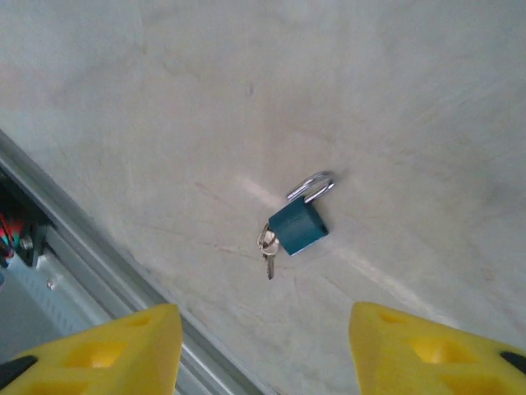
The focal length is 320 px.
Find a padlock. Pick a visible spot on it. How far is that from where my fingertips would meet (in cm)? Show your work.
Where the fingertips would meet: pixel (264, 320), depth ~ 9.3 cm
Padlock: pixel (297, 225), depth ~ 16.8 cm
Forward = object depth - fingertip depth = 16.8 - 9.3 = 7.5 cm
Right of the fingertips ~ 1.8 cm
Down from the fingertips ~ -2.1 cm
Total distance = sqrt(forward**2 + right**2 + down**2) = sqrt(7.5**2 + 1.8**2 + (-2.1)**2) = 8.0 cm
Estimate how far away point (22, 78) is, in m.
0.298
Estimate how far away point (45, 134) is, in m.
0.296
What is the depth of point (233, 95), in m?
0.187
